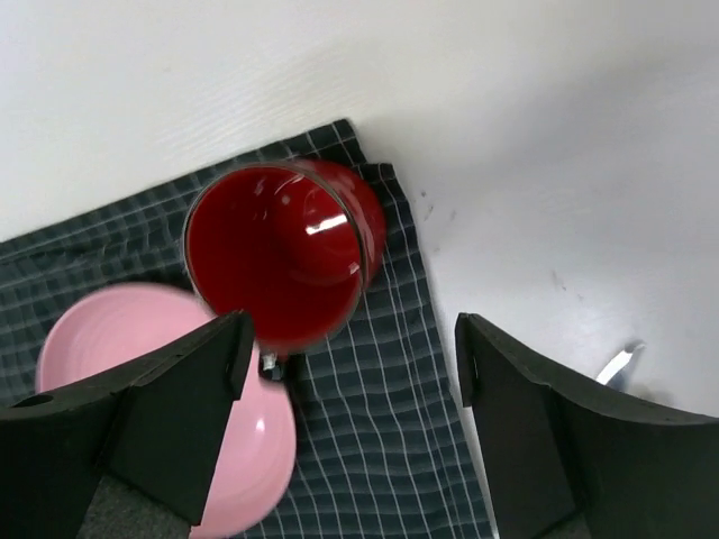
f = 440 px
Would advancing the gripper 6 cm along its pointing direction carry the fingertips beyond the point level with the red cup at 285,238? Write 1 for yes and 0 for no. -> 0
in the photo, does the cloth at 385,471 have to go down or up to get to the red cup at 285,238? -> Up
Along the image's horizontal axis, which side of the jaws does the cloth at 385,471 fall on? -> Right
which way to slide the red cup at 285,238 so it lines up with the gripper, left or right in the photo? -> Right
